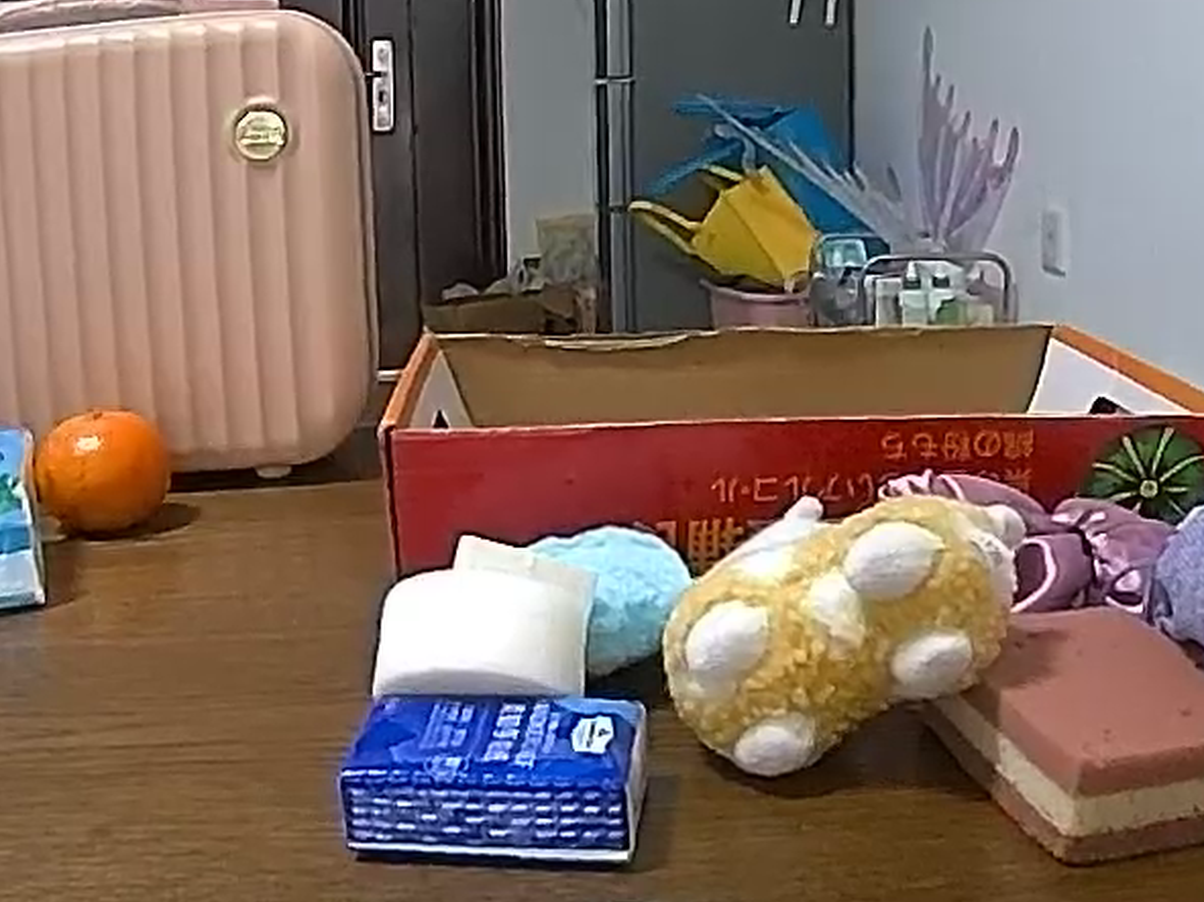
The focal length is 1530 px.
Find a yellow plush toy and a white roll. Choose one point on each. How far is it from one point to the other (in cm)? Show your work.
Yellow plush toy: at (834, 626), depth ≈ 40.7 cm
White roll: at (481, 636), depth ≈ 41.9 cm
Gap across the image ≈ 9.6 cm
Depth gap = 41.9 - 40.7 = 1.2 cm
Straight-line distance = √(gap across the image² + depth gap²) = √(9.6² + 1.2²) = 9.7 cm
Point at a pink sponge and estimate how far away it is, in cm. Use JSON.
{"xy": [1119, 744], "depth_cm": 37.5}
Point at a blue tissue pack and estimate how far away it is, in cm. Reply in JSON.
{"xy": [491, 782], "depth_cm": 37.8}
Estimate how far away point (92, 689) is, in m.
0.50
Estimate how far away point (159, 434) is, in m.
0.70
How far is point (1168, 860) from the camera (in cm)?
37.7
